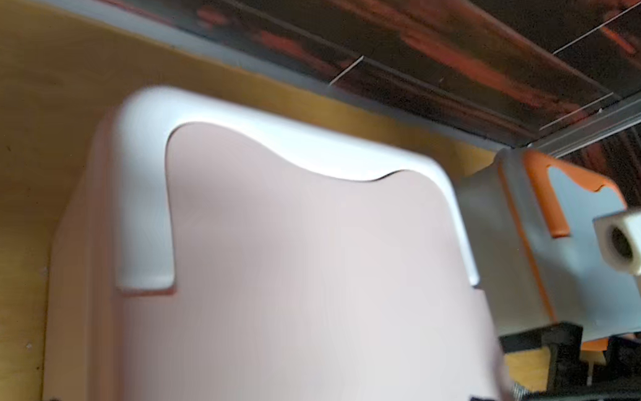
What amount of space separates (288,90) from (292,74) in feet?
0.10

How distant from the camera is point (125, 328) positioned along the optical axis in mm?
120

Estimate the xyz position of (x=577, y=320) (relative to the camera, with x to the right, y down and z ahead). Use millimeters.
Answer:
(190, 84, 354)

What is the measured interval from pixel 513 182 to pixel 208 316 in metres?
0.33

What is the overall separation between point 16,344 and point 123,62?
0.22 m

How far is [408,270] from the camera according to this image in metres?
0.22

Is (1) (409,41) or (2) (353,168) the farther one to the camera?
(1) (409,41)

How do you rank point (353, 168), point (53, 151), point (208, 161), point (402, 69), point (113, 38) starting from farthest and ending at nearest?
point (402, 69)
point (113, 38)
point (53, 151)
point (353, 168)
point (208, 161)

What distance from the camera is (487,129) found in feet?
2.39

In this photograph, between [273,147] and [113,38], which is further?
[113,38]

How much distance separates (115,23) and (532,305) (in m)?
0.41

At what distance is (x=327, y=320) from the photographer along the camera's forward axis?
17.2 cm

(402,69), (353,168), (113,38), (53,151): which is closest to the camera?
(353,168)

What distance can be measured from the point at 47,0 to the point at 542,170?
1.446ft

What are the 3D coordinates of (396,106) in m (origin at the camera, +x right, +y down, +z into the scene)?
(0.100, -0.122, 0.594)

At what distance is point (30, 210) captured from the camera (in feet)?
0.79

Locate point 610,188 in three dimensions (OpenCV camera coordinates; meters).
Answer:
(0.302, -0.014, 0.500)

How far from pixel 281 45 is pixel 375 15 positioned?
0.319 feet

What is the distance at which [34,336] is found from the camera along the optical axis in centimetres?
22.1

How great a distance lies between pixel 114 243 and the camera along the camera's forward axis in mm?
127

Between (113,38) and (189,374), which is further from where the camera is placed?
(113,38)

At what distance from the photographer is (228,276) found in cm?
14.7

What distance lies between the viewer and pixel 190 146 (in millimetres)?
155
